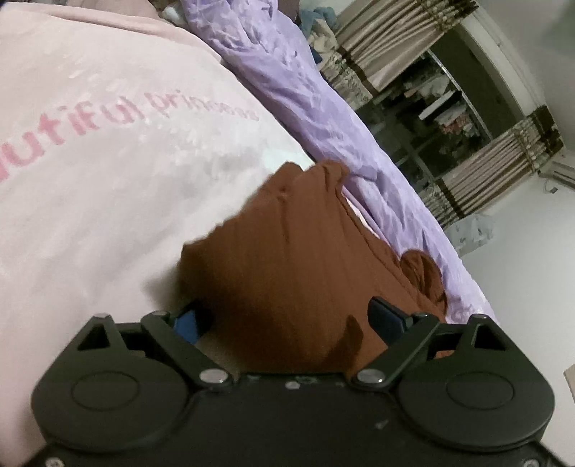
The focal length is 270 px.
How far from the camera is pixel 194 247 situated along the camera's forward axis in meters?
0.136

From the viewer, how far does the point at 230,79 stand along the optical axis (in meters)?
0.414

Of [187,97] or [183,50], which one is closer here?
[187,97]

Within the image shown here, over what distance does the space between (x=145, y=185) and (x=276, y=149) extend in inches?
9.81

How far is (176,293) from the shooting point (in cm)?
14.5

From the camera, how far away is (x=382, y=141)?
3276 millimetres

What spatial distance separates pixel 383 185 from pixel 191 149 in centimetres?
46.3

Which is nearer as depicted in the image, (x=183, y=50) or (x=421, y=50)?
(x=183, y=50)

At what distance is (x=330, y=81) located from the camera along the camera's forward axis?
6.700 feet

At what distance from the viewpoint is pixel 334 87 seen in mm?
2070

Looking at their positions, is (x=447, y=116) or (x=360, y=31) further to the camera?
(x=447, y=116)

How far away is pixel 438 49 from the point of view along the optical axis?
6.983 feet

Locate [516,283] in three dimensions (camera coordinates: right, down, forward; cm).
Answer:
(167.3, 37.5, 146.2)

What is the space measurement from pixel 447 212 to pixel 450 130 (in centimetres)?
107.6

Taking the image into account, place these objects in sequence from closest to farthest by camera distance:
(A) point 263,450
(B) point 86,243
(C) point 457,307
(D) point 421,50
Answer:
(A) point 263,450, (B) point 86,243, (C) point 457,307, (D) point 421,50

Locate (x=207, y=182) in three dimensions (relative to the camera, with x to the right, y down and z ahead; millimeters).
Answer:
(-77, -45, 221)

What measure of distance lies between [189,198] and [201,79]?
0.241m

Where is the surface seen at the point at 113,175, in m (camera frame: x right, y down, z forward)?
(-0.121, -0.039, 0.144)

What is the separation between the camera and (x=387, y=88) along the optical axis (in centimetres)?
277.7

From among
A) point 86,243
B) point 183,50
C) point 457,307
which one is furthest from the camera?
point 457,307

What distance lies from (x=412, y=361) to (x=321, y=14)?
2764mm

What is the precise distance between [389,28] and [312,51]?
80.6cm

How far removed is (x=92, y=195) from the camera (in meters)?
0.125
